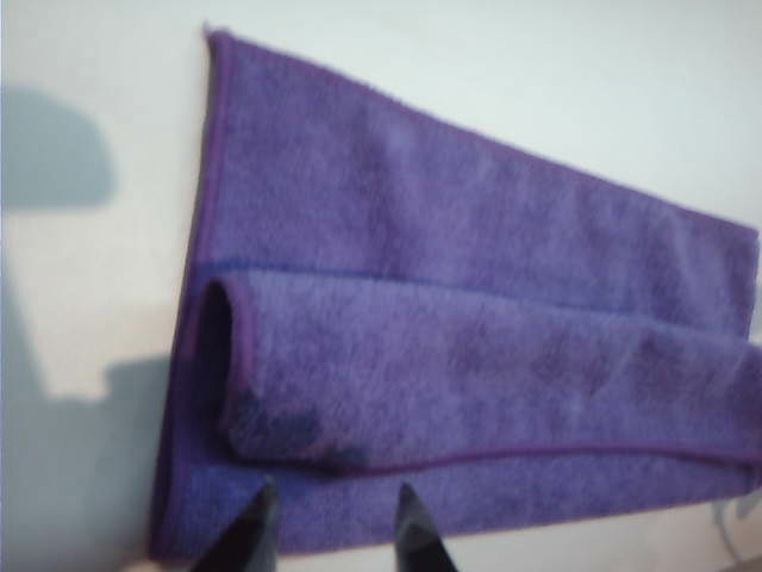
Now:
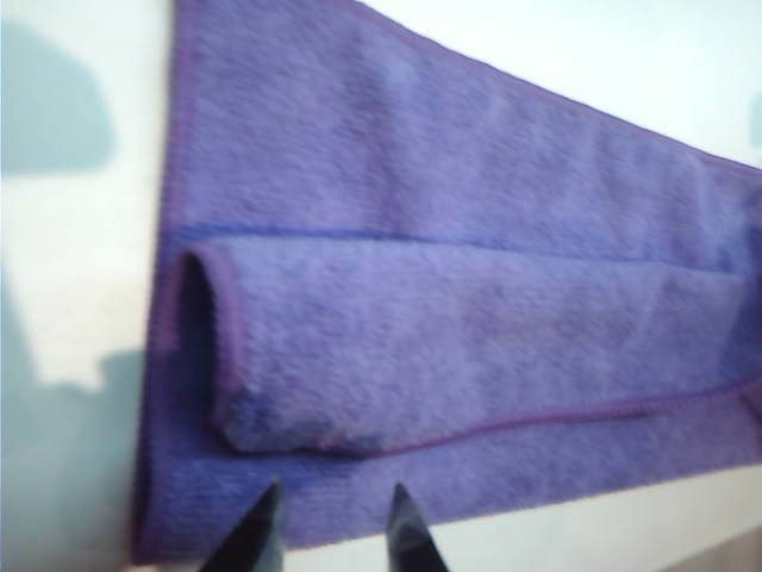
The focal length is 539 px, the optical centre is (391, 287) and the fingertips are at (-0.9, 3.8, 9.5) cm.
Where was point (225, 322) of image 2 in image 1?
[238, 333]
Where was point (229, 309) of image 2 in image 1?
[242, 322]
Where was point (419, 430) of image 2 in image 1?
[403, 450]
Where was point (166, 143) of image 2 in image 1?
[197, 198]
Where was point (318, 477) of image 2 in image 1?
[318, 488]
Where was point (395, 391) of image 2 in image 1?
[383, 410]
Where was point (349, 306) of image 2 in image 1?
[346, 331]
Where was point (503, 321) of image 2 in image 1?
[485, 358]
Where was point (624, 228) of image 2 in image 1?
[604, 274]
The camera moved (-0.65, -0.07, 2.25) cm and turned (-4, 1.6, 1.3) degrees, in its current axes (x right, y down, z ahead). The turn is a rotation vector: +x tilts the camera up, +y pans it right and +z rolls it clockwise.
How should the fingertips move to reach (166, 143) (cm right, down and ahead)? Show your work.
In image 1: (197, 198)
Lens distortion: small
Without the rotation = (197, 198) rotated by (4, -1.6, -1.3) degrees = (175, 162)
Shift in y = 162 - 143 = 19 px
Pixels from centre = 162 - 287 = -125 px
Depth = (focal length * move down - pixels from centre * move ahead) / shift = (539 * (-0.07) - (-125) * 2.25) / 19 = (-37.73 - (-281.25)) / 19 = 243.52 / 19 = 12.8 cm
Right of the camera = (x - centre x) * depth / focal length = (166 - 391) * 12.8 / 539 = -5.3 cm
Down from the camera = (y - centre y) * depth / focal length = (143 - 287) * 12.8 / 539 = -3.4 cm
Offset = (right, down, depth) - fingertips = (-5.3, -3.4, 12.8) - (-0.9, 3.8, 9.5) = (-4.4, -7.2, 3.3) cm
Would the fingertips close on that exact spot? no
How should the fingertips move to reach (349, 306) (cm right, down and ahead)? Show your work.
In image 1: (346, 331)
Lens distortion: small
Without the rotation = (346, 331) rotated by (4, -1.6, -1.3) degrees = (332, 295)
Shift in x = 332 - 349 = -17 px
Pixels from centre = 332 - 391 = -59 px
Depth = (focal length * move right - pixels from centre * move ahead) / shift = (539 * (-0.65) - (-59) * 2.25) / (-17) = (-350.35 - (-132.75)) / (-17) = -217.6 / (-17) = 12.8 cm
Right of the camera = (x - centre x) * depth / focal length = (349 - 391) * 12.8 / 539 = -1.0 cm
Down from the camera = (y - centre y) * depth / focal length = (306 - 287) * 12.8 / 539 = 0.5 cm
Offset = (right, down, depth) - fingertips = (-1.0, 0.5, 12.8) - (-0.9, 3.8, 9.5) = (-0.1, -3.3, 3.3) cm
Would the fingertips close on that exact spot? no
